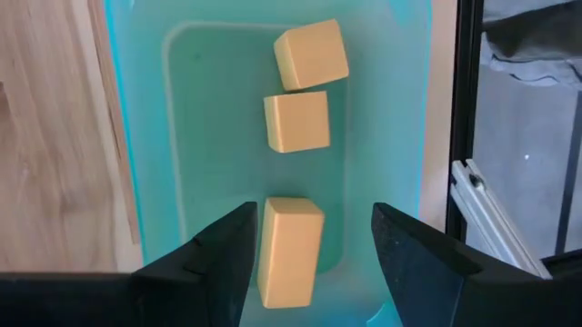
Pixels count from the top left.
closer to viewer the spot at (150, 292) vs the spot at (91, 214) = The spot at (150, 292).
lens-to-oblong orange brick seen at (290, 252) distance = 6.4 inches.
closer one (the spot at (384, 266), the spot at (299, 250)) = The spot at (384, 266).
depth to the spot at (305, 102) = 6.2 inches.
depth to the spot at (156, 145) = 6.7 inches.
